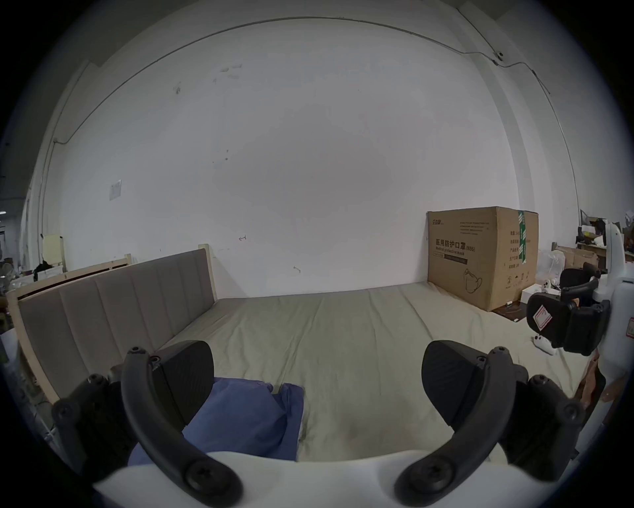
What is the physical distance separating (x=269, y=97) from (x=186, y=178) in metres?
0.827

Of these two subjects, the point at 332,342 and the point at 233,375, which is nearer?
the point at 233,375

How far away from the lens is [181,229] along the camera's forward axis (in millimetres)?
1108

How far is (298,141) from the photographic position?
3.504ft

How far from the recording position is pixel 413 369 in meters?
0.432

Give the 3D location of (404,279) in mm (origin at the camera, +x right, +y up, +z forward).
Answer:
(612, -176, 1222)

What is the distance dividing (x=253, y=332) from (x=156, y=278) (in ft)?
1.609

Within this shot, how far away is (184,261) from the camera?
2.725ft

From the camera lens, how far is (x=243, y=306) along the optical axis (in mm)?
1035

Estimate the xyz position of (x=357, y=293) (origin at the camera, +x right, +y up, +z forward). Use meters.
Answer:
(0.243, -0.234, 1.118)

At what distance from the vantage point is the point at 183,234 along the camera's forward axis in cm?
111.5

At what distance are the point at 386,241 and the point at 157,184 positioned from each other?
1.767 m

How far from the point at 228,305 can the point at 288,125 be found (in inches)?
48.17

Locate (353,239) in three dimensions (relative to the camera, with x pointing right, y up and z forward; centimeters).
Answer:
(22.8, 9.9, 117.0)

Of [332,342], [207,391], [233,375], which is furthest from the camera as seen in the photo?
[332,342]

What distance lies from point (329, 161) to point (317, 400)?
1194 millimetres

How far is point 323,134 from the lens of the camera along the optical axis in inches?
41.97

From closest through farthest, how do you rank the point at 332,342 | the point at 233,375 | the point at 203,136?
the point at 233,375, the point at 332,342, the point at 203,136

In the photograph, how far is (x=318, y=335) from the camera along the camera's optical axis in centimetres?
68.7

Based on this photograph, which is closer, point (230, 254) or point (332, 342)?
point (332, 342)

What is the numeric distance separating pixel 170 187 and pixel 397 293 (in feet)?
5.688

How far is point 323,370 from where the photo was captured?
0.488 m

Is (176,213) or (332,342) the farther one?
(176,213)
